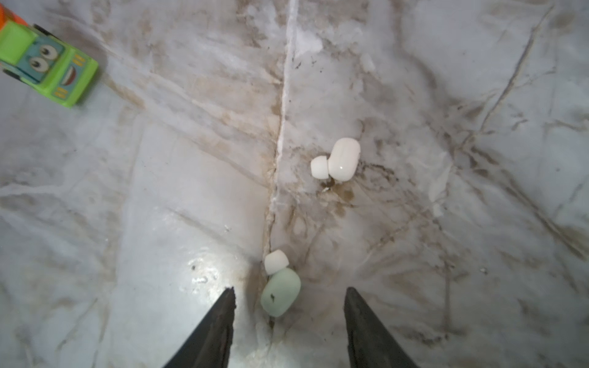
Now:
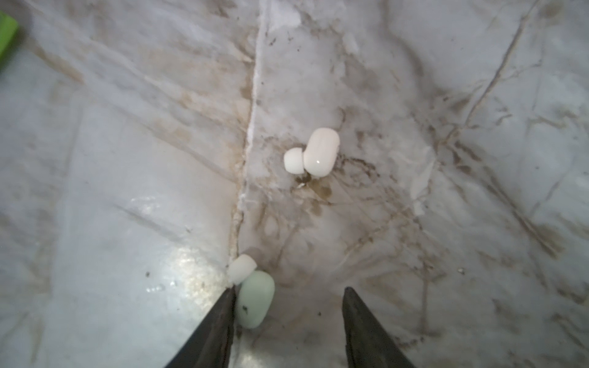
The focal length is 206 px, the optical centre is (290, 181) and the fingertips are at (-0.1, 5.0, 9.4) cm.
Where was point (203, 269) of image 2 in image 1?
[240, 263]
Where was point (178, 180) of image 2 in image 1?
[219, 186]
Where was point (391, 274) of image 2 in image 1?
[413, 272]
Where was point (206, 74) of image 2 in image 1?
[242, 95]
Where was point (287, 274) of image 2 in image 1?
[314, 269]
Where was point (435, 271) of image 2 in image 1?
[457, 270]
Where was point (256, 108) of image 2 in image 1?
[284, 122]
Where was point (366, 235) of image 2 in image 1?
[387, 235]
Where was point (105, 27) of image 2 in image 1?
[162, 62]
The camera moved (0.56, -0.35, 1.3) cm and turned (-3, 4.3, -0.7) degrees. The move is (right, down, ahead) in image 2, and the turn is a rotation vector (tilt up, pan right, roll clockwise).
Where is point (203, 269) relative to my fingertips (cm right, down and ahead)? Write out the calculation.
Match in image 1: (240, 263)
Lens distortion: small
Without the rotation = (240, 263) rotated by (3, -4.3, 0.7) degrees = (223, 252)
Parallax in x = 223 − 203 = 20 px
Pixels from centre = 223 − 290 = -67 px
Depth = (focal length × move right − pixels from centre × move ahead) / parallax = (206 × 0.56 − (-67) × 1.3) / 20 = (115.36 − (-87.1)) / 20 = 202.46 / 20 = 10.1 cm
Right of the camera ≈ -4.2 cm
Down from the camera ≈ 4.0 cm
Offset = (right, down, depth) − fingertips = (-4.2, 4.0, 10.1) − (-0.1, 5.0, 9.4) = (-4.1, -1.0, 0.7) cm
If I closed now, would that point be between the fingertips? maybe
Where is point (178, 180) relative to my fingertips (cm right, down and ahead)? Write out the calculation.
Match in image 1: (219, 186)
Lens distortion: small
Without the rotation = (219, 186) rotated by (3, -4.3, 0.7) degrees = (201, 174)
Parallax in x = 201 − 178 = 23 px
Pixels from centre = 201 − 290 = -89 px
Depth = (focal length × move right − pixels from centre × move ahead) / parallax = (206 × 0.56 − (-89) × 1.3) / 23 = (115.36 − (-115.7)) / 23 = 231.06 / 23 = 10.0 cm
Right of the camera = (x − centre x) × depth / focal length = (178 − 290) × 10.0 / 206 = -5.4 cm
Down from the camera = (y − centre y) × depth / focal length = (180 − 181) × 10.0 / 206 = 0.0 cm
Offset = (right, down, depth) − fingertips = (-5.4, 0.0, 10.0) − (-0.1, 5.0, 9.4) = (-5.3, -5.0, 0.6) cm
If I closed now, would that point be between the fingertips? no
